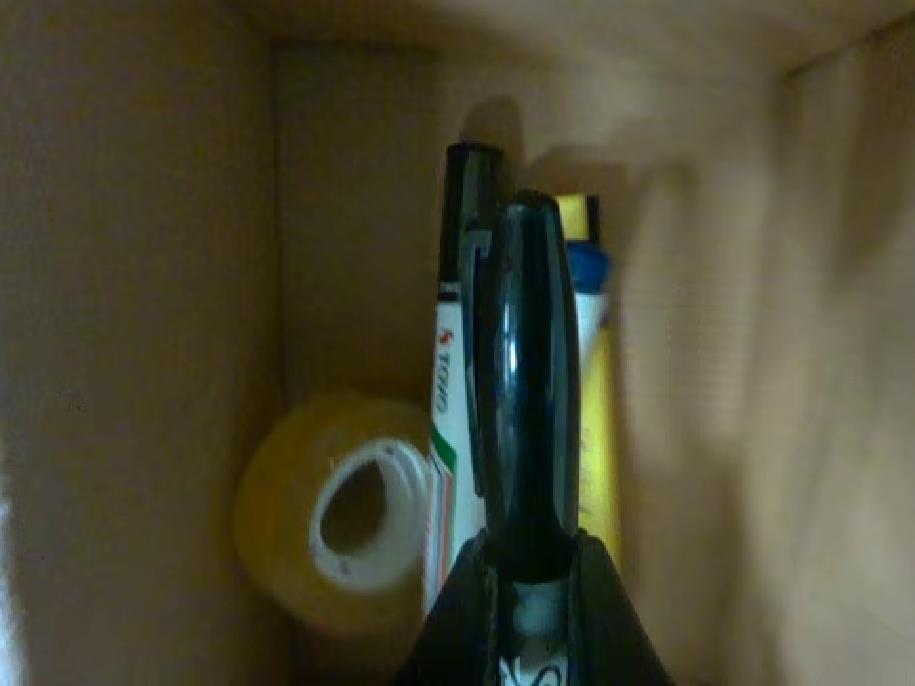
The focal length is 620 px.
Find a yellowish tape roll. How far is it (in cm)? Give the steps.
Pixel: (328, 513)
Opposite edges: (323, 630), (337, 394)
Size in pixels = sqrt((337 - 323)^2 + (630 - 394)^2) = 236 px
Real size: about 5.6 cm
Depth = focal length * real size / size in pixels = 620 * 5.6 / 236 = 14.7 cm
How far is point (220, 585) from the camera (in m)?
0.134
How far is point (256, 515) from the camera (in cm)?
13.9
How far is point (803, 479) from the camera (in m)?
0.149
